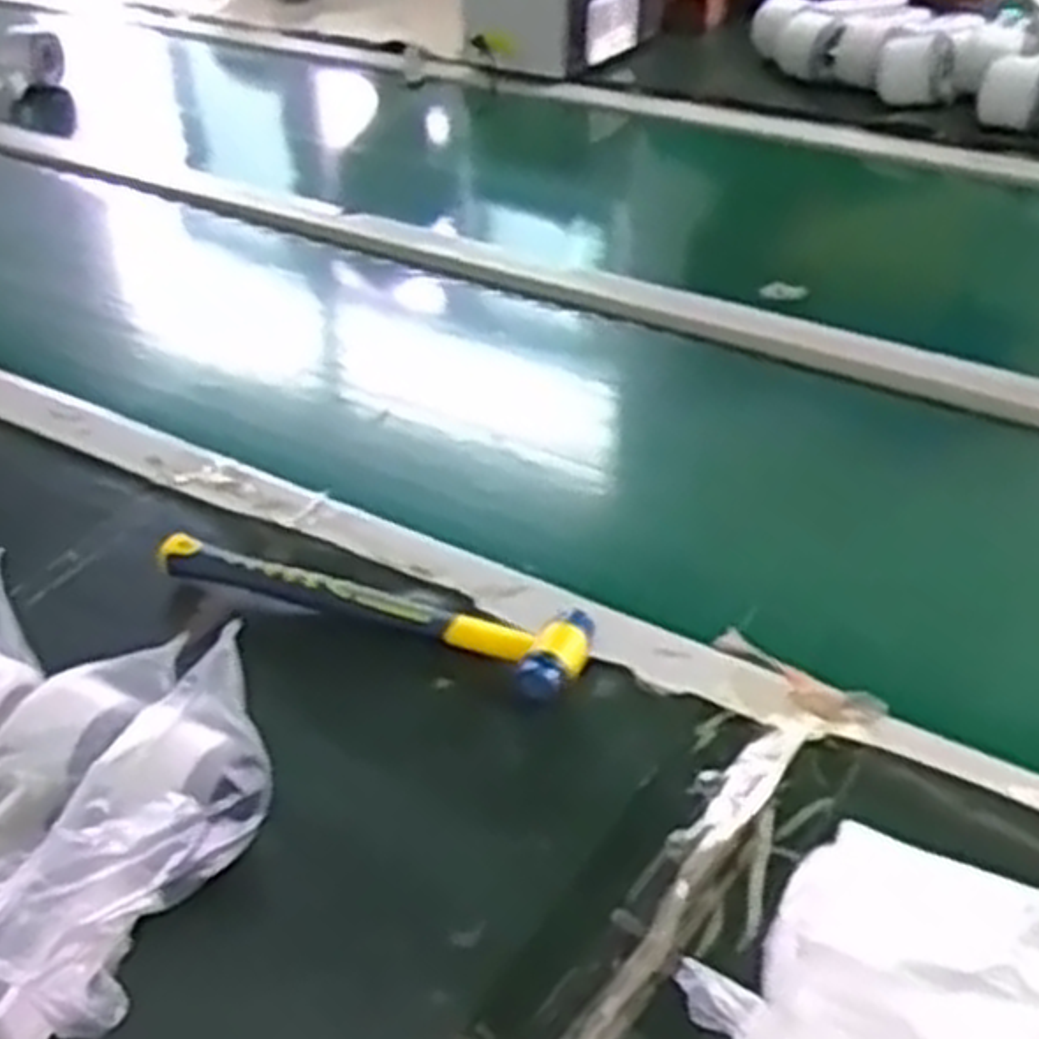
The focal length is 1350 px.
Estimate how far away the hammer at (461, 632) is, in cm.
71.2
